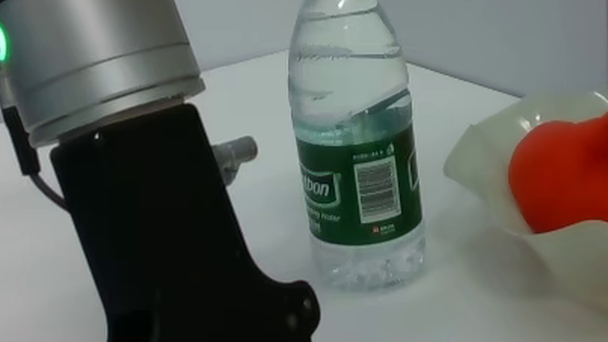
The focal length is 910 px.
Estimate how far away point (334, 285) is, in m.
0.469
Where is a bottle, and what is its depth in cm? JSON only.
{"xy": [349, 68], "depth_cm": 42.7}
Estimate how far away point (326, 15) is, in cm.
42.9
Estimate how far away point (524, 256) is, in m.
0.481
